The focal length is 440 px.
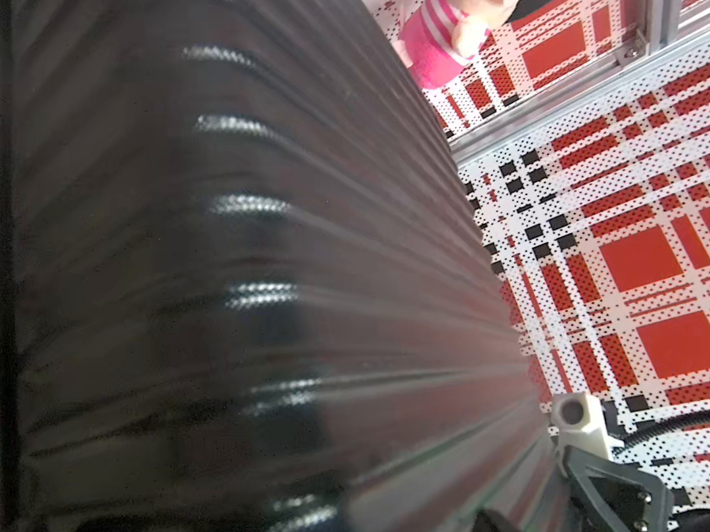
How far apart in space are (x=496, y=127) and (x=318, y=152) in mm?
680

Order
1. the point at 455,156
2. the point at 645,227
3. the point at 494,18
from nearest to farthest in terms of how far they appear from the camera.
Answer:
1. the point at 494,18
2. the point at 645,227
3. the point at 455,156

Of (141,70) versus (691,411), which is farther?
(691,411)

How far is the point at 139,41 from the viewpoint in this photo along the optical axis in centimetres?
11.1

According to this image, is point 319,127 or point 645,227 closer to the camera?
point 319,127

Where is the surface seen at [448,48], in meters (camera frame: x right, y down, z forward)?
(0.081, -0.192, 0.458)

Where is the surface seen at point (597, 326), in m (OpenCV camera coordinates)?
(0.323, 0.080, 0.703)

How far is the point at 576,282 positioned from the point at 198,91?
0.706 m

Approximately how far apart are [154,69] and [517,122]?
73.1cm

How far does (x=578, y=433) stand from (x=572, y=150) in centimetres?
44.8

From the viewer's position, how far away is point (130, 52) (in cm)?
11.0

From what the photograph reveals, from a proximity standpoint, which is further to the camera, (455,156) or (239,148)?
(455,156)

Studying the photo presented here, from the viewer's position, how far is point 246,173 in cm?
11.3

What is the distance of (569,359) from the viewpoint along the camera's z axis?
71.1 cm

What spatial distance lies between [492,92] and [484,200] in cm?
15.8

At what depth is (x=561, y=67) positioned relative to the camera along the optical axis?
0.710 metres

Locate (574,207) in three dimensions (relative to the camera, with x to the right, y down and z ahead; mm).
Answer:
(307, -78, 740)

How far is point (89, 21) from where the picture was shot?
0.384 ft

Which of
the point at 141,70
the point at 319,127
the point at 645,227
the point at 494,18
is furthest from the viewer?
the point at 645,227

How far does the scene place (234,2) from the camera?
0.457ft

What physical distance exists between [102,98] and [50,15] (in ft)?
0.146

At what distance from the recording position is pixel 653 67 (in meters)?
0.714

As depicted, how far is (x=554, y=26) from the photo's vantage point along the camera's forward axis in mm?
633
